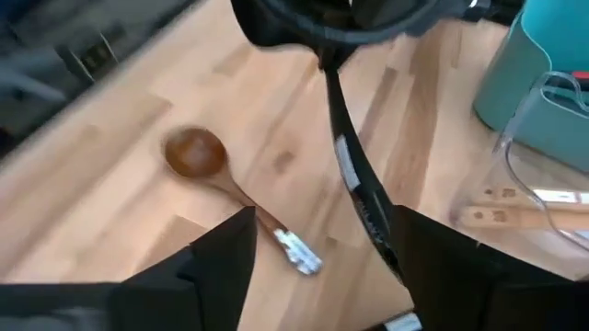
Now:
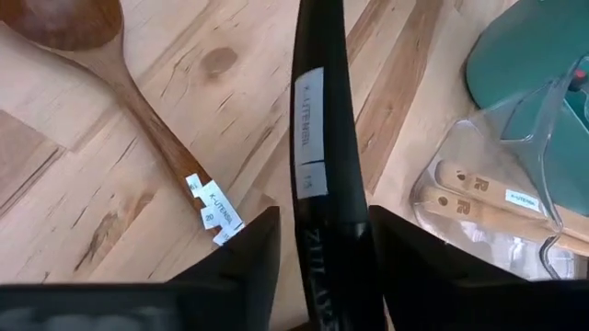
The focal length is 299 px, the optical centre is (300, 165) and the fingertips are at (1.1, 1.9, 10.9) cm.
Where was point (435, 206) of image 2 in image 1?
[473, 220]
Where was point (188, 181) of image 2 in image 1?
[276, 234]
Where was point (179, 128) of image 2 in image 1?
[267, 205]
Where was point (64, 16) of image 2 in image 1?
[201, 161]
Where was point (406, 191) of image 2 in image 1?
[444, 215]
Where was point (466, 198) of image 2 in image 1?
[500, 207]
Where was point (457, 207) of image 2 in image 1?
[494, 217]
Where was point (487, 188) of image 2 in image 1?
[515, 194]
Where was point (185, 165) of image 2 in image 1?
[273, 225]
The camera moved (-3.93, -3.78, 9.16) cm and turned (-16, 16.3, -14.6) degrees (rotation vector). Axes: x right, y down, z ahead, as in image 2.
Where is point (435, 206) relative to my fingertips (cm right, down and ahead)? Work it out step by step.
Match in image 1: (473, 220)
Lens distortion: small
Corrected for the turn = (473, 220) rotated by (16, -16.3, 14.6) degrees = (364, 161)
Shift in x = 364 - 435 = -71 px
Pixels from centre = 364 - 300 = 64 px
Depth = (focal length * move right - pixels from centre * move ahead) / shift = (299 * (-3.93) - 64 * 9.16) / (-71) = (-1175.07 - 586.24) / (-71) = -1761.31 / (-71) = 24.8 cm
Right of the camera ≈ 11.4 cm
Down from the camera ≈ 3.4 cm
Offset = (right, down, depth) - fingertips = (11.4, 3.4, 24.8) - (1.1, 1.9, 10.9) = (10.3, 1.5, 13.9) cm
Between the fingers? no
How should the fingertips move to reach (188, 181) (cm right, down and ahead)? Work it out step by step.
Match in image 1: (276, 234)
Lens distortion: small
Corrected for the turn = (276, 234) rotated by (16, -16.3, 14.6) degrees = (181, 132)
Shift in y = 132 - 181 = -49 px
Pixels from centre = 132 - 165 = -33 px
Depth = (focal length * move down - pixels from centre * move ahead) / shift = (299 * (-3.78) - (-33) * 9.16) / (-49) = (-1130.22 - (-302.28)) / (-49) = -827.94 / (-49) = 16.9 cm
Right of the camera = (x - centre x) * depth / focal length = (188 - 300) * 16.9 / 299 = -6.3 cm
Down from the camera = (y - centre y) * depth / focal length = (181 - 165) * 16.9 / 299 = 0.9 cm
Offset = (right, down, depth) - fingertips = (-6.3, 0.9, 16.9) - (1.1, 1.9, 10.9) = (-7.4, -1.0, 6.0) cm
Between the fingers? no
